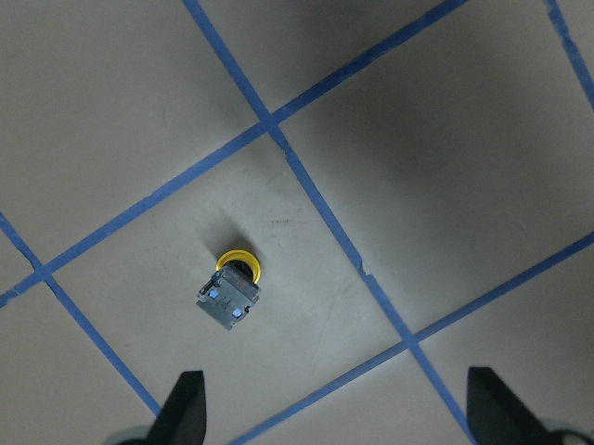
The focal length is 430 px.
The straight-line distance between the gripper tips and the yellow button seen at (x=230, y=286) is 156 mm.
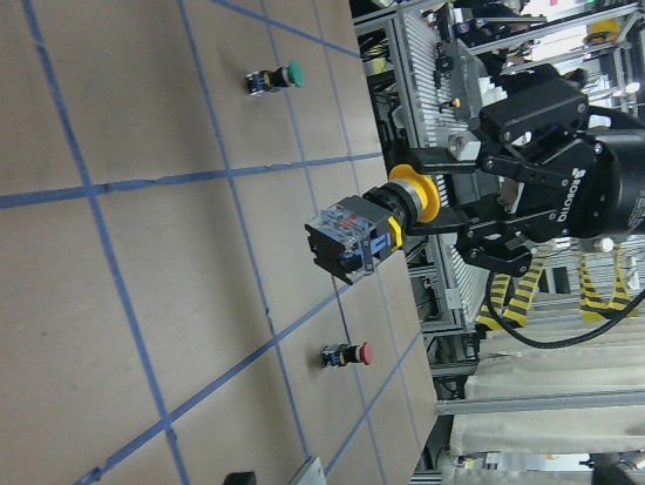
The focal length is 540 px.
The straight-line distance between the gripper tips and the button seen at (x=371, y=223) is 224 mm.
